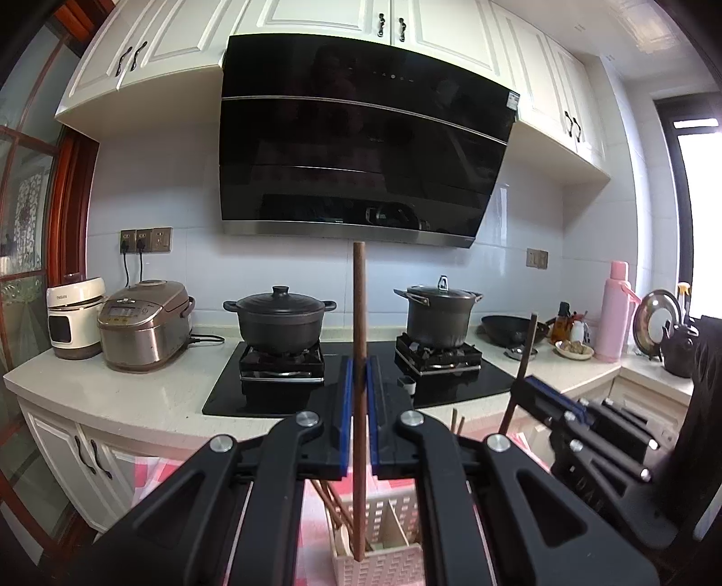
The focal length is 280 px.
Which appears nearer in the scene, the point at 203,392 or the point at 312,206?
the point at 203,392

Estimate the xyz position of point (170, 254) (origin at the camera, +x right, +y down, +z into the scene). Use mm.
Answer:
(-706, -157, 860)

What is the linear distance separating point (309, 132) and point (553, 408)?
2.609ft

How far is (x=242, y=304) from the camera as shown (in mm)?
651

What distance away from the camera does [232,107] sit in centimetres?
56.8

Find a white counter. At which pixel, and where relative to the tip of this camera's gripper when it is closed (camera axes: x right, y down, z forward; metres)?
[136,388], offset (-0.540, 0.186, 0.354)

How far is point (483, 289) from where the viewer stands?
1170mm

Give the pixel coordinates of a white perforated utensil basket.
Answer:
(384, 559)

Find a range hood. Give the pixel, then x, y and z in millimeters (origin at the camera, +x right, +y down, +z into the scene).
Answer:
(361,135), at (5, -459, 701)

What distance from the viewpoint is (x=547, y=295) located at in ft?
4.177

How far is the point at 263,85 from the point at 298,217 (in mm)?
430

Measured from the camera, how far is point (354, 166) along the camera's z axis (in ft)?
2.490

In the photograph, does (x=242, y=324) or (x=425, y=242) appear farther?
(x=425, y=242)

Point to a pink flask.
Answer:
[614, 311]

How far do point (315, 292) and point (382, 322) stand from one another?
28.6 cm

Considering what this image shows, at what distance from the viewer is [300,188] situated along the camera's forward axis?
777mm

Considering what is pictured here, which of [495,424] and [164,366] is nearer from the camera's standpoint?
[495,424]

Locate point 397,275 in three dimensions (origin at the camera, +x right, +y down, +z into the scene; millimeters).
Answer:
(146, -84, 1068)

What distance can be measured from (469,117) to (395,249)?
0.563 metres

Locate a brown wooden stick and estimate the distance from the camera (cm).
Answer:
[359, 316], 12.6 cm

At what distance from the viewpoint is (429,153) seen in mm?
760

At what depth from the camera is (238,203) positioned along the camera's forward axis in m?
0.763
